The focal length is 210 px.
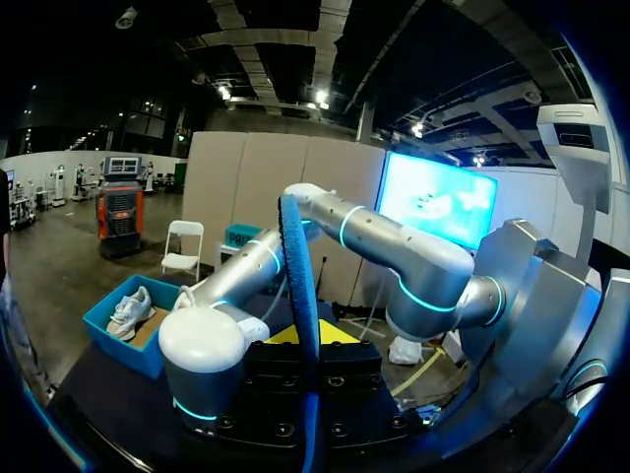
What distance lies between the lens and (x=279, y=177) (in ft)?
7.153

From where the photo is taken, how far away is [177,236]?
3308 mm

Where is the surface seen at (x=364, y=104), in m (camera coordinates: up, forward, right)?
(3.697, 4.647, 1.393)

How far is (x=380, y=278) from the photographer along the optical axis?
2286 mm

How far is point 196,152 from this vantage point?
2.188m

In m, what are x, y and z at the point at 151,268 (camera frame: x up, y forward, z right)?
(-0.379, 2.250, -2.272)

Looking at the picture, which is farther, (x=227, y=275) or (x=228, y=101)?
(x=228, y=101)

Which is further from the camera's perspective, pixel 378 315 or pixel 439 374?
pixel 378 315

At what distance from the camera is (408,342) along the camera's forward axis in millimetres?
1647

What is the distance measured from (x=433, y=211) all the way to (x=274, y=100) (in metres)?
5.848

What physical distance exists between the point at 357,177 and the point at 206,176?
5.919 ft

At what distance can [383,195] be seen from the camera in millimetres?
1839

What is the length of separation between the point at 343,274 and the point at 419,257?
200.8 centimetres

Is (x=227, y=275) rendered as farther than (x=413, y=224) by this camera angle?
No

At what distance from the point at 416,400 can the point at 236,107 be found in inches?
336.53

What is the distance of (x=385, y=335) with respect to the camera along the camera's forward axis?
2052 millimetres

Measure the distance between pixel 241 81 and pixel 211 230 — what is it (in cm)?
503.8

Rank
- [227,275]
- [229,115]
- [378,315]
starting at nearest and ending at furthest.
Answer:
1. [227,275]
2. [378,315]
3. [229,115]

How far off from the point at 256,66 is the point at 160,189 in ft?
15.260

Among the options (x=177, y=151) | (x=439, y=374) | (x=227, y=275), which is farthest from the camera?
(x=177, y=151)

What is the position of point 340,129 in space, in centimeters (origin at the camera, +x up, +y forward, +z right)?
(373.6, 621.4, 89.5)

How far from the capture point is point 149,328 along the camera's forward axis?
0.566 metres

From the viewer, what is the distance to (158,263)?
2.439 m
